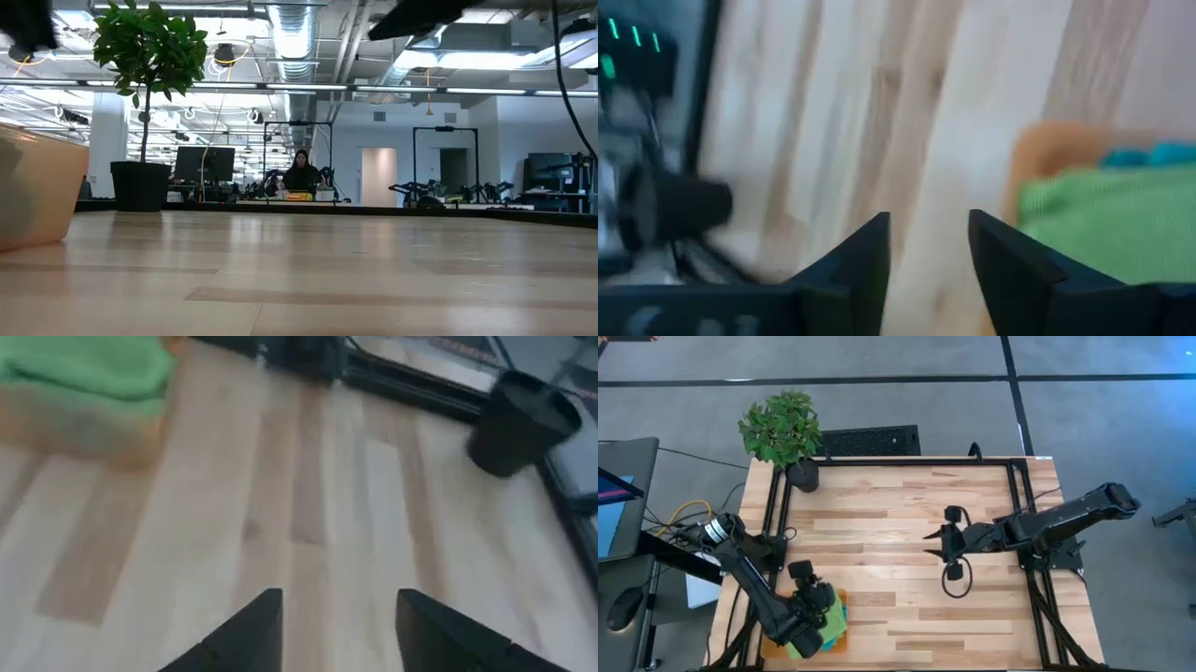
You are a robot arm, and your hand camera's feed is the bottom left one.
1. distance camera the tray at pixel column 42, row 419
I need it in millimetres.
The tray at pixel column 42, row 419 sits about 359 millimetres away.
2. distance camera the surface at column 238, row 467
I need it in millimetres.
The surface at column 238, row 467 sits about 447 millimetres away.
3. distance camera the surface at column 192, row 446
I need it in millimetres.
The surface at column 192, row 446 sits about 446 millimetres away.
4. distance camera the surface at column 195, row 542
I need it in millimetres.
The surface at column 195, row 542 sits about 371 millimetres away.
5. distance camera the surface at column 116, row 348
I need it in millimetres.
The surface at column 116, row 348 sits about 404 millimetres away.
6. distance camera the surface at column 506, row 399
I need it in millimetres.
The surface at column 506, row 399 sits about 524 millimetres away.
